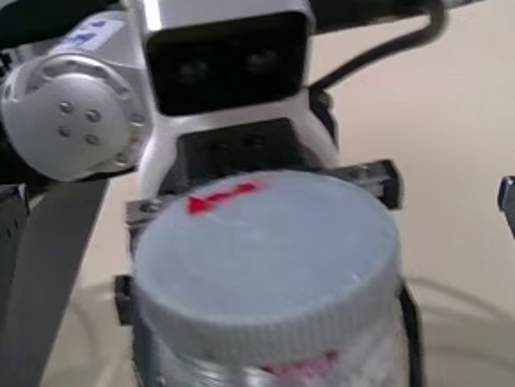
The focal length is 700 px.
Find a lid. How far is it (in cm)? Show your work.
Location: (313, 277)
Endpoints: (135, 268), (400, 268)
Span in pixels = 400 - 135 = 265 px
Actual span ≈ 4.6 cm
Distance = focal length × actual span / span in pixels = 700 × 4.6 / 265 = 12.2 cm
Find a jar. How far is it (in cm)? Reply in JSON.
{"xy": [269, 272], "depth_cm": 11.7}
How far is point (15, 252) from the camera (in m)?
0.096
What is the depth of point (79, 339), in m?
0.401
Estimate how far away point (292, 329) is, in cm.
10.6
